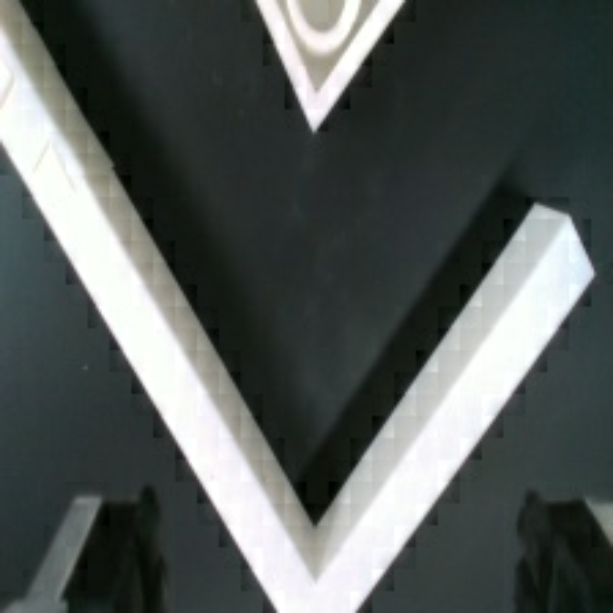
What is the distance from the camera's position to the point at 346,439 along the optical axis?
0.234m

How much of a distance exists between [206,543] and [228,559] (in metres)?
0.013

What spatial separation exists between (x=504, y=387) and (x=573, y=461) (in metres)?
0.073

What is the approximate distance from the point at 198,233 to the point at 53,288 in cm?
7.6

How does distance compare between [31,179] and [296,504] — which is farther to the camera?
[296,504]

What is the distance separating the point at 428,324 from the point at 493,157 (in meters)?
0.057

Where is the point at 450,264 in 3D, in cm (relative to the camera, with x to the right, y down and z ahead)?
(7.2, -1.1, 22.4)

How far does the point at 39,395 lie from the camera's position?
229 millimetres

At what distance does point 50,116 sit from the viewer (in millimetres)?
186

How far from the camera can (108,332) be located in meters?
0.226

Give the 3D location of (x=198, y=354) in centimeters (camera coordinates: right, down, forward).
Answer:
(-5.4, 1.4, 20.9)

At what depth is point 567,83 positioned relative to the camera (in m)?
0.214

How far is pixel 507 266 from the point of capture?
0.212 m

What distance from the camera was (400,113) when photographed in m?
0.214

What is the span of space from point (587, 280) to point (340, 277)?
0.113 metres

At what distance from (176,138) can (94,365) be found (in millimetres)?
81

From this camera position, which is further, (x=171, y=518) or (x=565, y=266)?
(x=171, y=518)

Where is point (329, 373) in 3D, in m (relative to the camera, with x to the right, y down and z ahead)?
(0.010, 0.022, 0.230)

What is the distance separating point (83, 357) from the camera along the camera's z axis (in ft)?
0.744

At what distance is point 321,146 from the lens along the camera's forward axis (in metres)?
0.216
